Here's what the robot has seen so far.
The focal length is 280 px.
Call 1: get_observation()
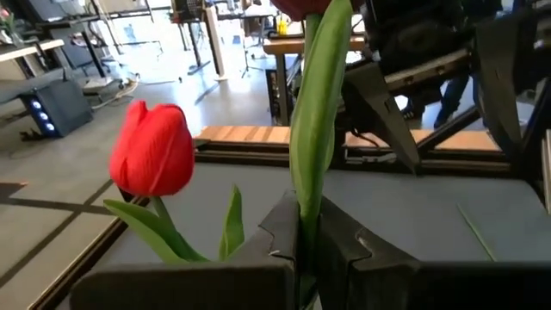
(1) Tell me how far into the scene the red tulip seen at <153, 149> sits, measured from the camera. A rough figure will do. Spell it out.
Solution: eleven centimetres
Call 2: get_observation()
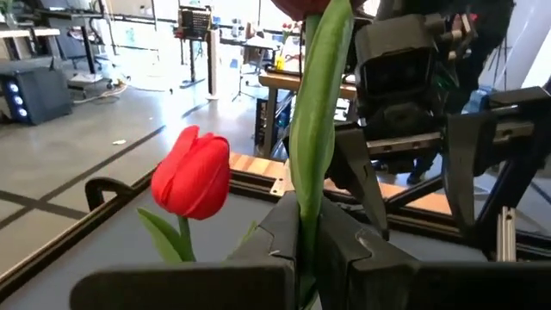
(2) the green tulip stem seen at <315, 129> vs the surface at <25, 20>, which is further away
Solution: the surface at <25, 20>
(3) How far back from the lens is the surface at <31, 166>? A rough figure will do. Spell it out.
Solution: two hundred ten centimetres
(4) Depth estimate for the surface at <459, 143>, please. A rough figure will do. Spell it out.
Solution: nineteen centimetres
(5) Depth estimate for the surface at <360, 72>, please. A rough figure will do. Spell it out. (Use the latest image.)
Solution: twenty-one centimetres
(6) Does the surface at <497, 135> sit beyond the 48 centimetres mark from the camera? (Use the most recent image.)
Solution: no
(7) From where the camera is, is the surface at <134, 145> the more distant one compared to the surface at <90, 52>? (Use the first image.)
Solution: no
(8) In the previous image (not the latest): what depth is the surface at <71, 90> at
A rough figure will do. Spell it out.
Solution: two hundred ninety centimetres
